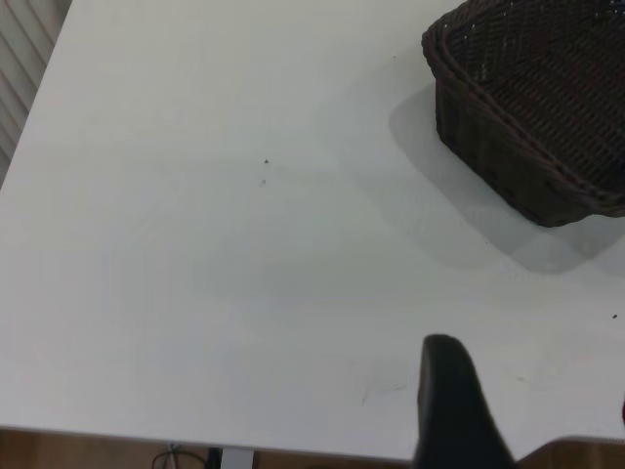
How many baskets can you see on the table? There is one basket on the table.
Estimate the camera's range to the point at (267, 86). 536 millimetres
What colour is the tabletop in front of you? The tabletop is white.
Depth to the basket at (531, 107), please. 519 millimetres
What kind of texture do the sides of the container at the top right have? The sides have a woven, wicker-like texture.
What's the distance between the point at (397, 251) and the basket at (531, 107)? 182 millimetres
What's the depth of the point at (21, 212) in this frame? 478 millimetres
